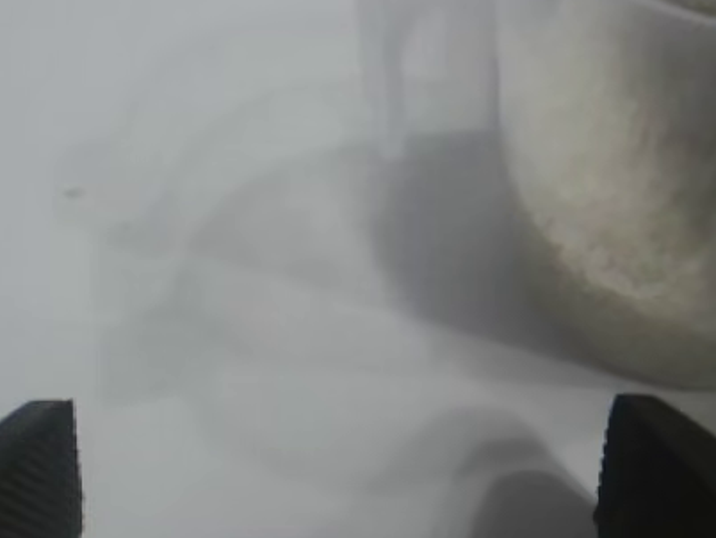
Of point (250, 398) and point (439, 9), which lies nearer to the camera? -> point (250, 398)
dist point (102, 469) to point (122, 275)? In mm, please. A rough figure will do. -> 40 mm
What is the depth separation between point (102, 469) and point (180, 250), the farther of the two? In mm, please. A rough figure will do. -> 25 mm
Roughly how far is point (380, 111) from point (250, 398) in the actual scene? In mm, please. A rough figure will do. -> 70 mm
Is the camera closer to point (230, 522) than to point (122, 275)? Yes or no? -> yes
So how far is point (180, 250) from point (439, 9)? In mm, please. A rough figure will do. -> 83 mm
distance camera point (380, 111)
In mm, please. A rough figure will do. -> 193 mm
